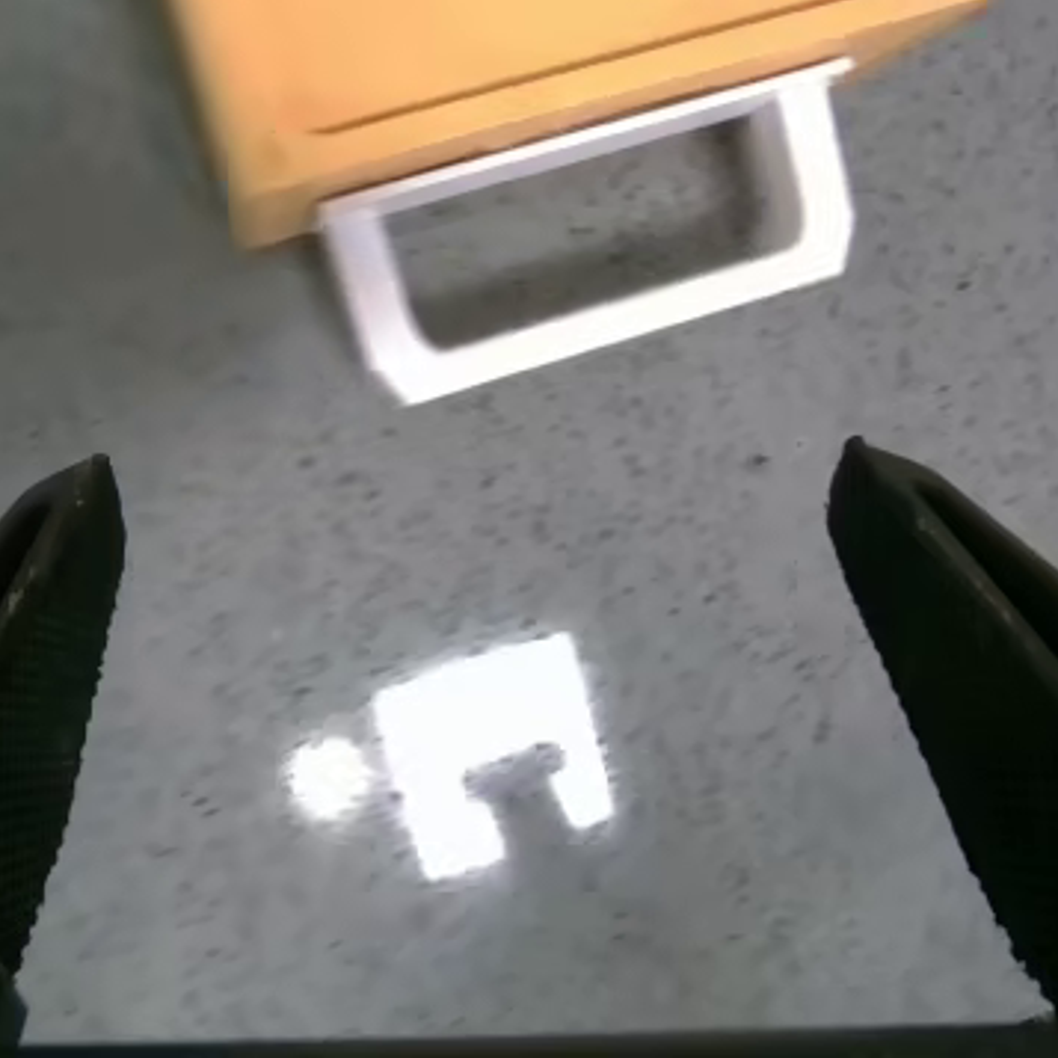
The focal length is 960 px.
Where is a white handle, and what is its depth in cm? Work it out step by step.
Position in the image: (422, 371)
Edges: (347, 309), (843, 167)
Span in the image = √((843 - 347)² + (309 - 167)²) = 516 px
Real span ≈ 14.7 cm
Depth = focal length × real span / span in the image = 960 × 14.7 / 516 = 27.3 cm
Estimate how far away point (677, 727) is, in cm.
32.6
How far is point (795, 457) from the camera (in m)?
0.322
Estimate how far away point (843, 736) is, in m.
0.336
